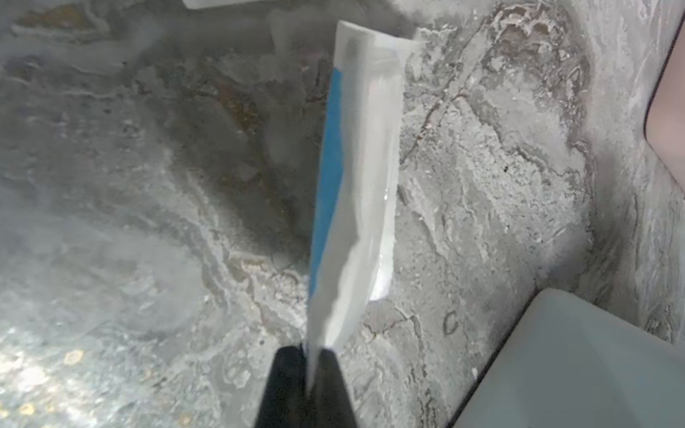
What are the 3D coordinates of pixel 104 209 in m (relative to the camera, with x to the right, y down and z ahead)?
(-0.061, -0.001, 0.119)

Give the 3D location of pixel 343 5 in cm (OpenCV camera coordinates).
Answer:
(0.0, -6.2, 14.2)

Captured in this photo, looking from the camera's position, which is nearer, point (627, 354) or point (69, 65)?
point (69, 65)

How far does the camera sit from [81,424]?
0.137 metres

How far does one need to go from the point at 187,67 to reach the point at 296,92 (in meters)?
0.036

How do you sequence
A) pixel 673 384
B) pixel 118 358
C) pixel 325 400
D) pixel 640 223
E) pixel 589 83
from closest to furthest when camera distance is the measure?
pixel 325 400
pixel 118 358
pixel 673 384
pixel 589 83
pixel 640 223

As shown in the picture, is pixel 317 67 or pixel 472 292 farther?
pixel 472 292

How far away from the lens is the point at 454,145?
20.4cm

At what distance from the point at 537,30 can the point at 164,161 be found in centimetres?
18.1

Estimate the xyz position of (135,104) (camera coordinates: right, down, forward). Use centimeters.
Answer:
(-5.2, -2.6, 11.3)

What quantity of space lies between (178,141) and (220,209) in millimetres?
24

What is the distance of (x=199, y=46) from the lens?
118mm

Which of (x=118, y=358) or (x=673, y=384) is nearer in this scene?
(x=118, y=358)

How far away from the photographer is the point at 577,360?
0.855ft

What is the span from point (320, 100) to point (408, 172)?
55mm

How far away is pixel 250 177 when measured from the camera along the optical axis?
143mm

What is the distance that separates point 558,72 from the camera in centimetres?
24.2

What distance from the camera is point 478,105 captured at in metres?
0.206

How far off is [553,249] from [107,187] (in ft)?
0.855

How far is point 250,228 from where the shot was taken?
0.149 m

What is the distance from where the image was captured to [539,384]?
10.40 inches

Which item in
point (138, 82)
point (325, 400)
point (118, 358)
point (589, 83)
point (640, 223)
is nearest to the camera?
point (325, 400)

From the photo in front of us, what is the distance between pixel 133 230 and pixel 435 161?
121 mm
